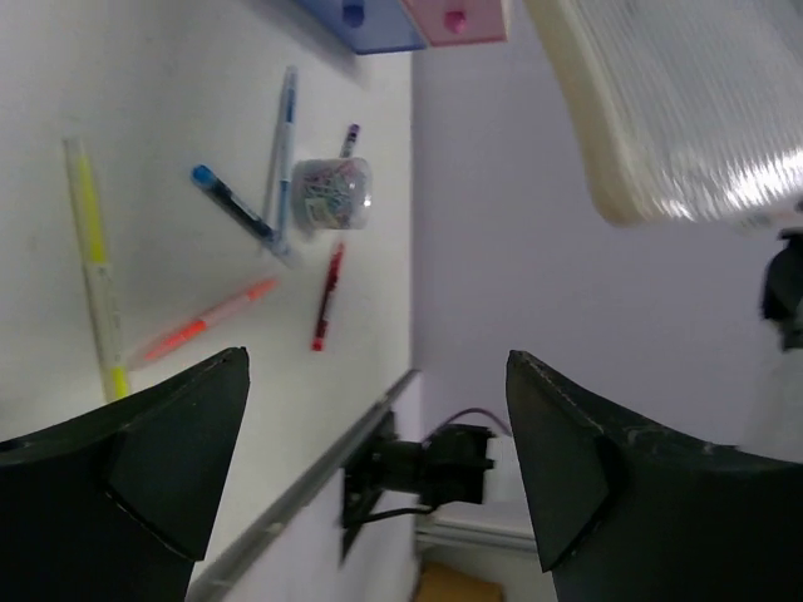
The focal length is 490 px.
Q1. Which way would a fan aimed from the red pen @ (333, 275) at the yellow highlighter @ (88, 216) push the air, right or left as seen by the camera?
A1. Left

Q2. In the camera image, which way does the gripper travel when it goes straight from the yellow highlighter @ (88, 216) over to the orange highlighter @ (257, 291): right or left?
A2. Right

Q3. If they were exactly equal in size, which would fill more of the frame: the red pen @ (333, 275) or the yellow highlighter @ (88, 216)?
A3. The yellow highlighter

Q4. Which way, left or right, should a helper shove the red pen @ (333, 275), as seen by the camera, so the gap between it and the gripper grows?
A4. Left

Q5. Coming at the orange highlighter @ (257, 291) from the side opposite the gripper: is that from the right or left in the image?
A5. Left

